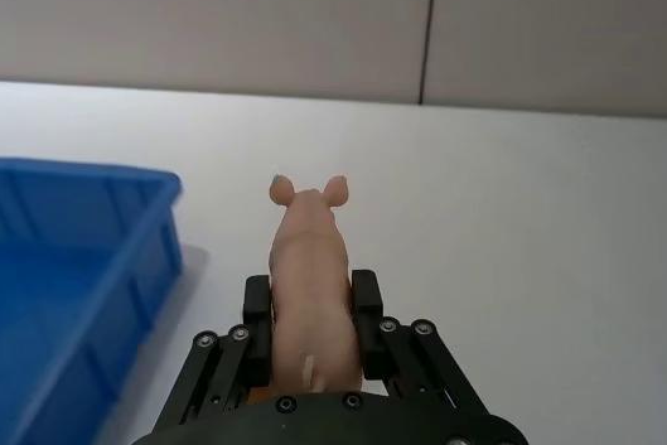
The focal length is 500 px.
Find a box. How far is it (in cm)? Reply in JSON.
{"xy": [153, 237], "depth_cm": 28.8}
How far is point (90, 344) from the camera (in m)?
0.235
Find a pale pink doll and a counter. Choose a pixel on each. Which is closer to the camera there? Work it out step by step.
Pale pink doll: at (309, 264), depth ≈ 16.5 cm
Counter: at (526, 213), depth ≈ 38.8 cm
Depths: 16.5 < 38.8
Closer: pale pink doll
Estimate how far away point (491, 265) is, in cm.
34.6
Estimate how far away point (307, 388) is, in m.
0.138
